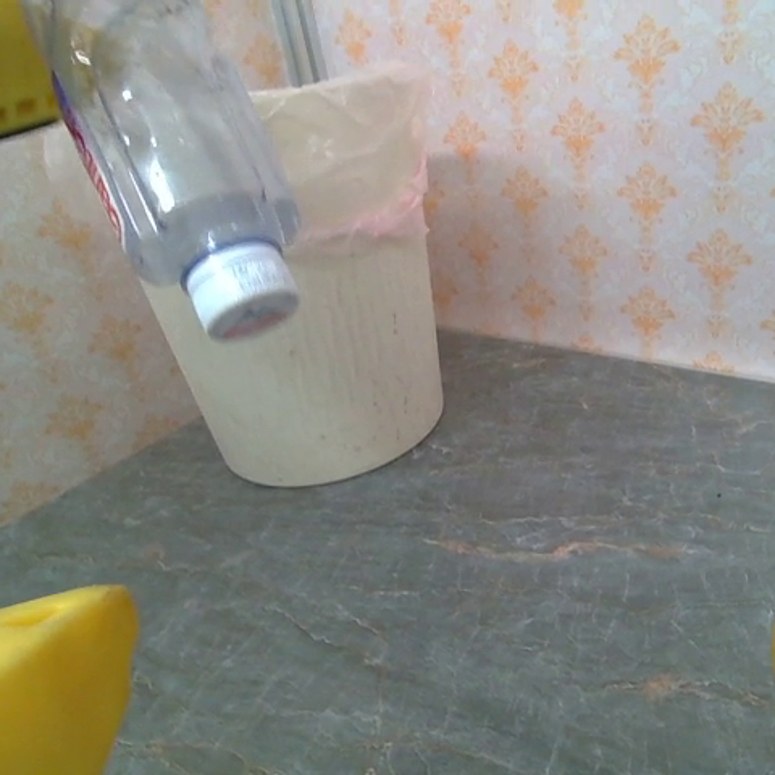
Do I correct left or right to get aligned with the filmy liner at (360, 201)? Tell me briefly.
Confirmed: left.
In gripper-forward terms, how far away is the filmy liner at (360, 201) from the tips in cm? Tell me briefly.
38.1 centimeters along the approach axis.
